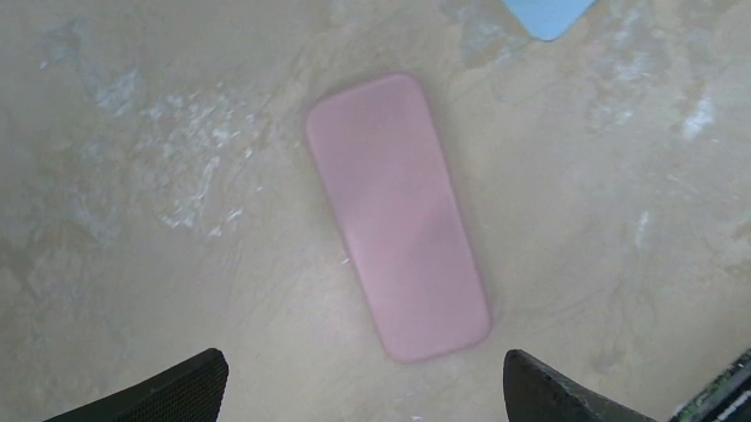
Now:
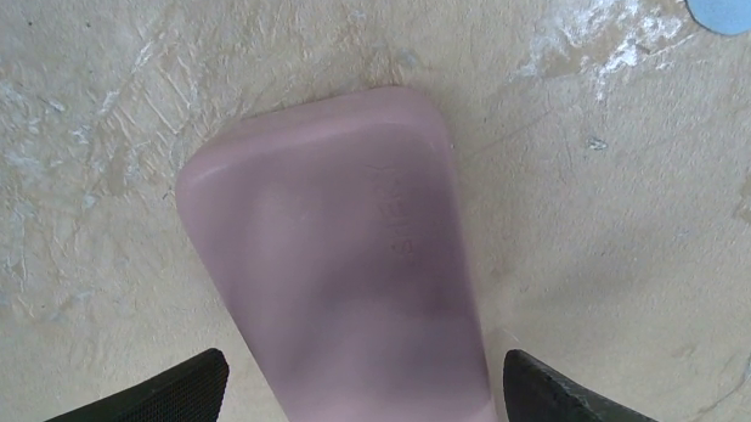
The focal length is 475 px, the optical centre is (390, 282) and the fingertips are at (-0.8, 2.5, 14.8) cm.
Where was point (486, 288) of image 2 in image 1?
[463, 185]
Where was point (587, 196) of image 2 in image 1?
[505, 127]
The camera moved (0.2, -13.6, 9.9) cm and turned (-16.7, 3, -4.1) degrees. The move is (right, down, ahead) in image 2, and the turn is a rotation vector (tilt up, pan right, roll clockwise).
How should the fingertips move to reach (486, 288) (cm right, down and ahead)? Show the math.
Same point in image 1: (463, 185)
Lens distortion: small
Corrected for the turn = (463, 185) rotated by (16.7, -3, 4.1) degrees = (457, 34)
Shift in y = 34 - 288 = -254 px
Pixels from centre = 34 - 282 = -248 px
Depth = (focal length * move down - pixels from centre * move ahead) / shift = (475 * (-13.6) - (-248) * 9.9) / (-254) = (-6460 - (-2455.2)) / (-254) = -4004.8 / (-254) = 15.8 cm
Right of the camera = (x - centre x) * depth / focal length = (486 - 390) * 15.8 / 475 = 3.2 cm
Down from the camera = (y - centre y) * depth / focal length = (288 - 282) * 15.8 / 475 = 0.2 cm
From the fingertips = (right, down, depth) - fingertips = (3.2, 0.2, 15.8) - (-0.8, 2.5, 14.8) = (4.0, -2.3, 1.0) cm
Between the fingers? no
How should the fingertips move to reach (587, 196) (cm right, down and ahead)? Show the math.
Same point in image 1: (505, 127)
Lens distortion: small
Corrected for the turn = (505, 127) rotated by (16.7, -3, 4.1) degrees = (512, -35)
Shift in y = -35 - 196 = -231 px
Pixels from centre = -35 - 282 = -317 px
Depth = (focal length * move down - pixels from centre * move ahead) / shift = (475 * (-13.6) - (-317) * 9.9) / (-231) = (-6460 - (-3138.3)) / (-231) = -3321.7 / (-231) = 14.4 cm
Right of the camera = (x - centre x) * depth / focal length = (587 - 390) * 14.4 / 475 = 6.0 cm
Down from the camera = (y - centre y) * depth / focal length = (196 - 282) * 14.4 / 475 = -2.6 cm
From the fingertips = (right, down, depth) - fingertips = (6.0, -2.6, 14.4) - (-0.8, 2.5, 14.8) = (6.8, -5.1, -0.4) cm
Between the fingers? no
